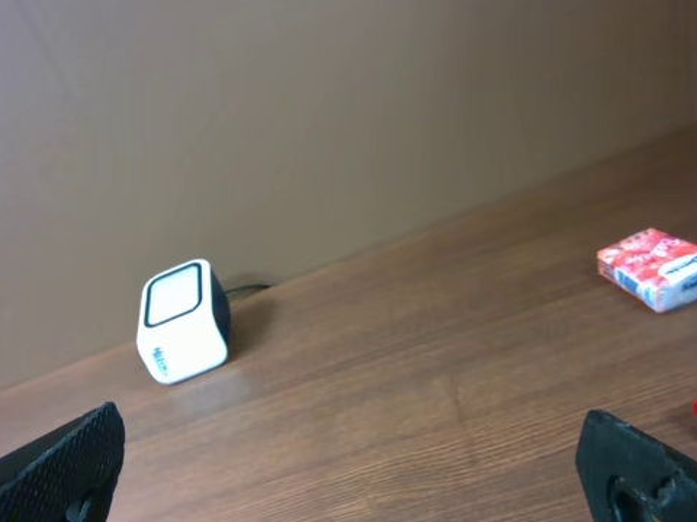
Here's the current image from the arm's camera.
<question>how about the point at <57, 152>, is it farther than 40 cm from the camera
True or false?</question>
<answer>true</answer>
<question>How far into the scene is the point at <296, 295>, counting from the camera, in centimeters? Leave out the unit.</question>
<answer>59.4</answer>
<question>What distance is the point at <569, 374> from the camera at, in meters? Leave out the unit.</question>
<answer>0.325</answer>
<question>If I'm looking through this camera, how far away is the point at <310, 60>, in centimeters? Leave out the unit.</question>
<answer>54.1</answer>
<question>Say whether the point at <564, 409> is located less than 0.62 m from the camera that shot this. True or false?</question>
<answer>true</answer>
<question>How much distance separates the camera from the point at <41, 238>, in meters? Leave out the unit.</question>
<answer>0.601</answer>
